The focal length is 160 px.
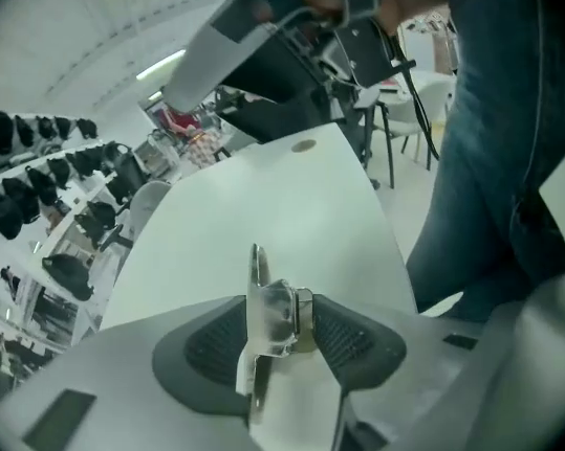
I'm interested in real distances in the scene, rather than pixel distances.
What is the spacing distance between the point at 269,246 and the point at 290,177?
14.7 cm

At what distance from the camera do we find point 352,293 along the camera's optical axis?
146 mm

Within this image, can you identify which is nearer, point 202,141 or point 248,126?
point 248,126

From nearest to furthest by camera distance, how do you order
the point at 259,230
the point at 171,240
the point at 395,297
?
the point at 395,297 → the point at 259,230 → the point at 171,240

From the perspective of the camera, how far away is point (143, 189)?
2.556 ft

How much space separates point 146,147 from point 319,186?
20.755 ft

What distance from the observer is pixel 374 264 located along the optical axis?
0.507ft

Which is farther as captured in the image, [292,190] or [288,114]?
[288,114]

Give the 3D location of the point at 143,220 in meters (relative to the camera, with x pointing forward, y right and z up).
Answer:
(0.795, -0.866, 0.025)

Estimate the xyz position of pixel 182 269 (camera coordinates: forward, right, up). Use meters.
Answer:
(0.254, -0.179, -0.081)

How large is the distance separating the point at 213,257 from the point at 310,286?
0.535 feet

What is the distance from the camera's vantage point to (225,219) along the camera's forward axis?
0.290 meters

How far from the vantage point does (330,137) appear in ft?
1.090

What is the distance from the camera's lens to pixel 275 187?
0.954 ft

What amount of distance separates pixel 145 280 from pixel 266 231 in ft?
1.005

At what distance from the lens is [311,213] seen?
22.5 cm

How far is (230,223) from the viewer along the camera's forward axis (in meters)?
0.278

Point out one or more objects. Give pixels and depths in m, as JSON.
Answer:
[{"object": "bench", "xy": [291, 204], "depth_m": 0.250}]
